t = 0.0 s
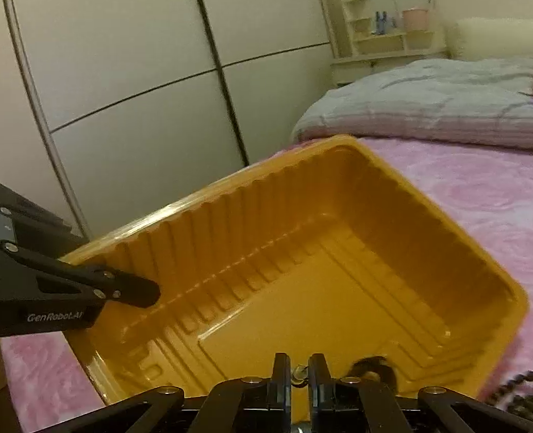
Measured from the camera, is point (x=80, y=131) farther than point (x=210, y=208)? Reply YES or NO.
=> YES
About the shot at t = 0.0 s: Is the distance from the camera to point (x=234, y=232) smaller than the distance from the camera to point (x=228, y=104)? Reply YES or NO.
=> YES
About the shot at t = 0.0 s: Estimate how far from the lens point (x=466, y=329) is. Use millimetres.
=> approximately 256 millimetres
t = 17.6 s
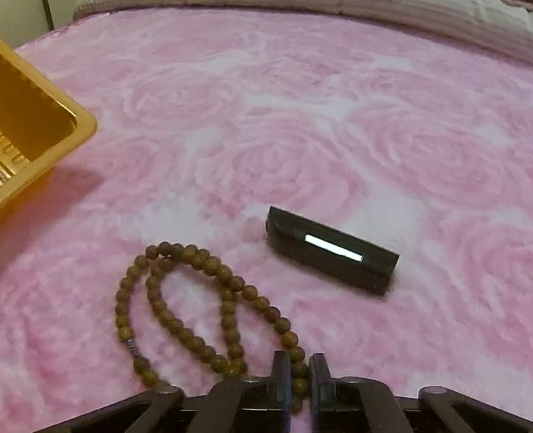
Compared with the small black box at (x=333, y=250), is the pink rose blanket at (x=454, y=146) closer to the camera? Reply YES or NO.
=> NO
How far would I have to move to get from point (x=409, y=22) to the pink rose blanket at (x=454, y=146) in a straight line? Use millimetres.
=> approximately 334 millimetres
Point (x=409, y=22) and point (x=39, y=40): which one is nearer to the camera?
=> point (x=409, y=22)
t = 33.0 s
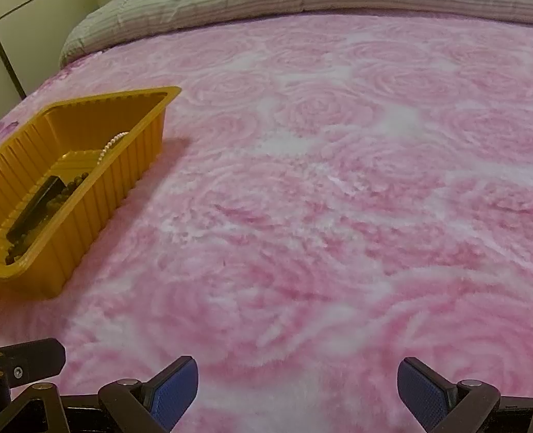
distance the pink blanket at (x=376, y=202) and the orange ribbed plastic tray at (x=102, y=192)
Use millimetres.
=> approximately 216 millimetres
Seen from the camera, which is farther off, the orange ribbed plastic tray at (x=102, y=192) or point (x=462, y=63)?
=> point (x=462, y=63)
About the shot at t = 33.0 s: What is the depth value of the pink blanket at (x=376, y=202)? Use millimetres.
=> approximately 283 millimetres
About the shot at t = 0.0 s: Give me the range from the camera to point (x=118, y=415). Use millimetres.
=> approximately 71 millimetres
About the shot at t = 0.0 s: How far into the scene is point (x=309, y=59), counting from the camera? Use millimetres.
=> approximately 2092 millimetres
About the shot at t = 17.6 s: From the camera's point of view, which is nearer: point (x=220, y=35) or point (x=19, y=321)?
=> point (x=19, y=321)
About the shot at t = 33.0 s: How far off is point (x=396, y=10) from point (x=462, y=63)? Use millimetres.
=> approximately 281 millimetres
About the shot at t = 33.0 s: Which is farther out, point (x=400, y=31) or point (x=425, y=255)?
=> point (x=400, y=31)
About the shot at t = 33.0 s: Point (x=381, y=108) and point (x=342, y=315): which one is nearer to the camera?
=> point (x=342, y=315)
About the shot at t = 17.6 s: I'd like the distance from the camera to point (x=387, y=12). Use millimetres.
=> approximately 507 millimetres
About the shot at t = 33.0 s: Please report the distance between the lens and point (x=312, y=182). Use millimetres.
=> approximately 312 millimetres
